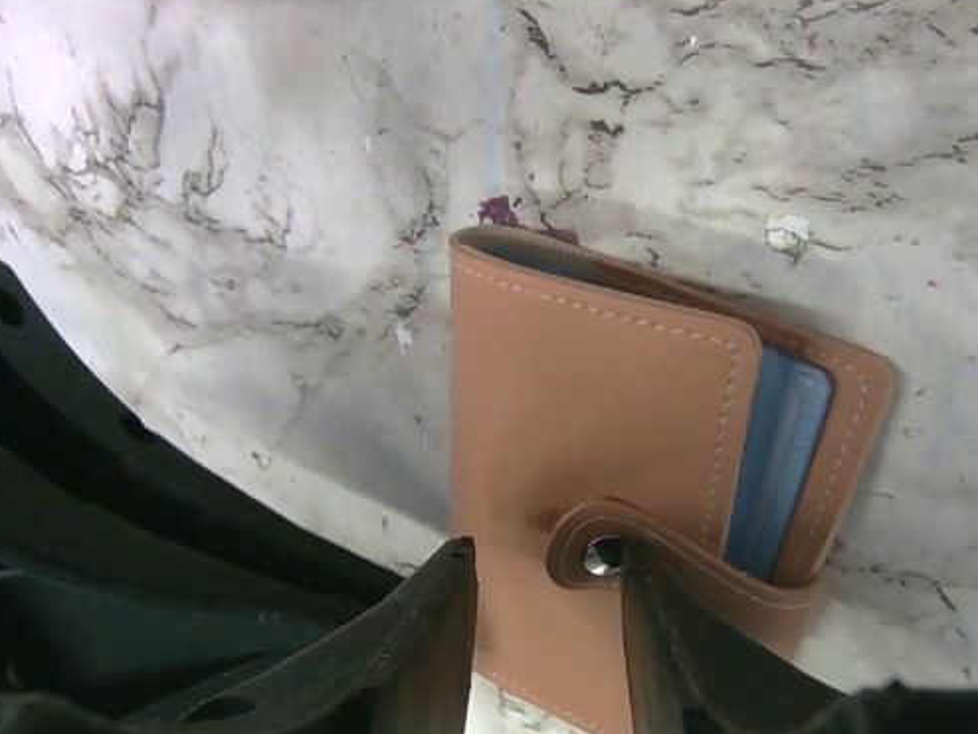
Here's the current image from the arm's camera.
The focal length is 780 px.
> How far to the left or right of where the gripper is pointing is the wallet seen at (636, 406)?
1.6cm to the right, more or less.
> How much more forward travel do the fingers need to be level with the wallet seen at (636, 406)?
I'd say 1.1cm.
